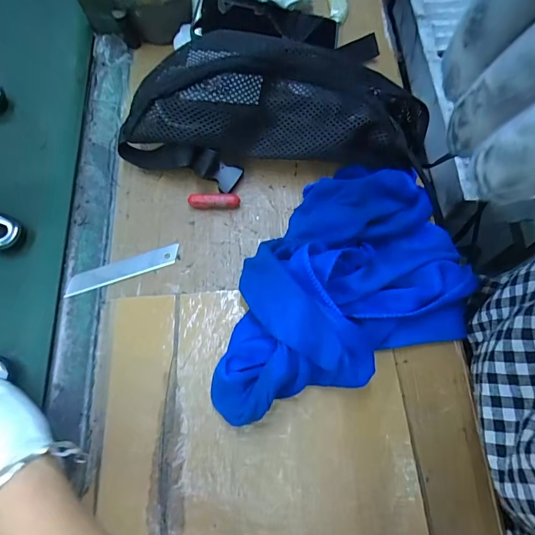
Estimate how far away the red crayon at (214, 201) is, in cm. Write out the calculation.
Edge pixels: (187, 201), (240, 201)
True size ≈ 5.2 cm
Apparent size = 240 − 187 = 53 px
Focal length ≈ 380 px
Depth = focal length × true size ÷ apparent size = 380 × 5.2 ÷ 53 = 37.3 cm
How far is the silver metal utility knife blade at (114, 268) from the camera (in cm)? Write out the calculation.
Edge pixels: (66, 288), (178, 252)
True size ≈ 10.9 cm
Apparent size = √((178 − 66)² + (288 − 252)²) = 118 px
Depth = focal length × true size ÷ apparent size = 380 × 10.9 ÷ 118 = 35.1 cm
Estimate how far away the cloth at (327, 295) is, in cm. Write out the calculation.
Edge pixels: (210, 398), (473, 272)
True size ≈ 24.8 cm
Apparent size = √((473 − 210)² + (398 − 272)²) = 292 px
Depth = focal length × true size ÷ apparent size = 380 × 24.8 ÷ 292 = 32.3 cm
